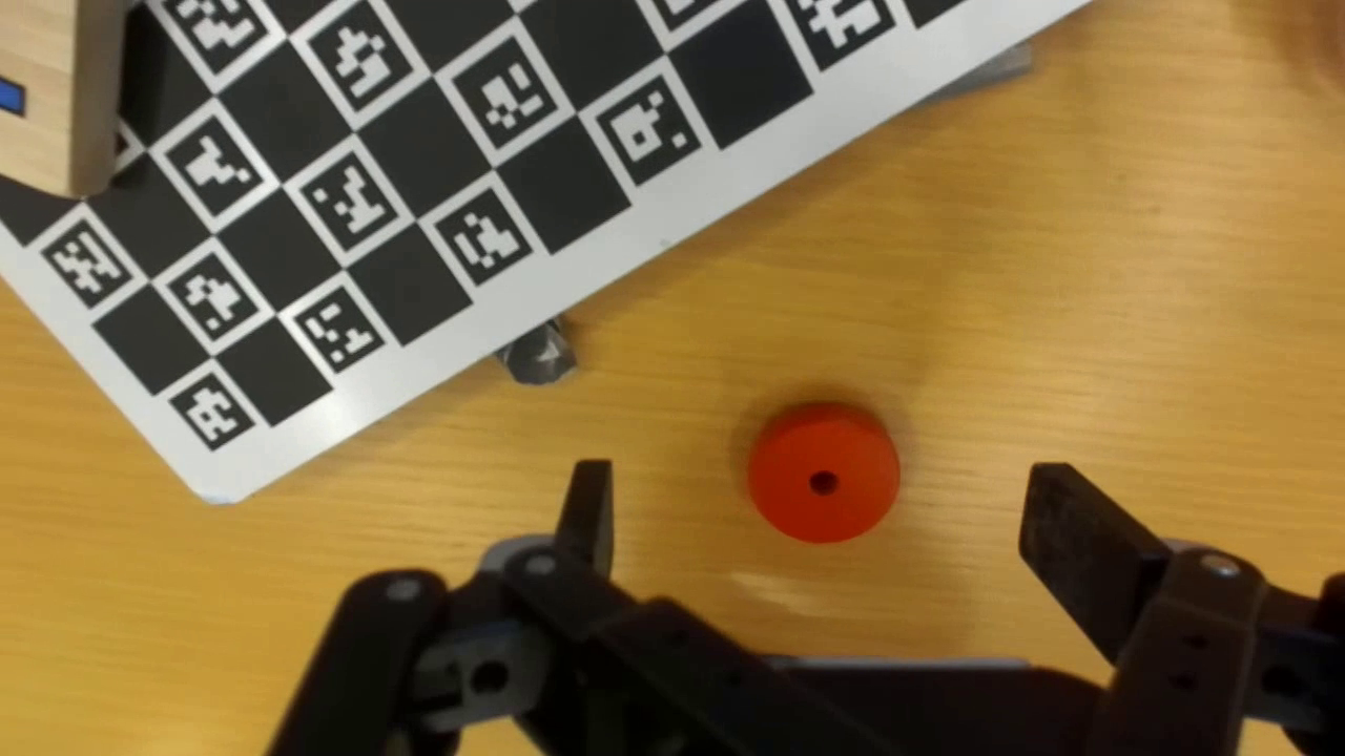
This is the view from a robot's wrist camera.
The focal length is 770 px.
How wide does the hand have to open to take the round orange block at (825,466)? Somewhere near 3.7 centimetres.
